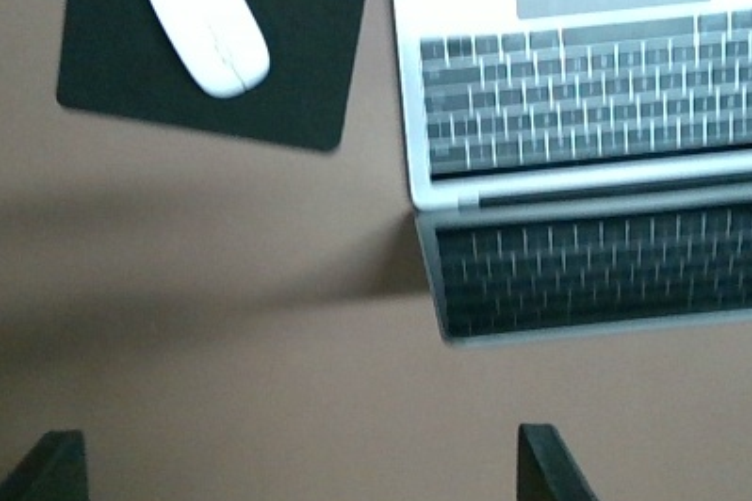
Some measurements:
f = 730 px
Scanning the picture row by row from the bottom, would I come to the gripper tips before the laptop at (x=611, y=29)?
Yes.
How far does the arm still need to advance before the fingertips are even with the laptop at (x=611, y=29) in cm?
35.5 cm.
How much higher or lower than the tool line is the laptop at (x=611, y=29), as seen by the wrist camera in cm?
Up: 12.8 cm.
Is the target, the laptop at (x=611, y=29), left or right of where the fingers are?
Right.
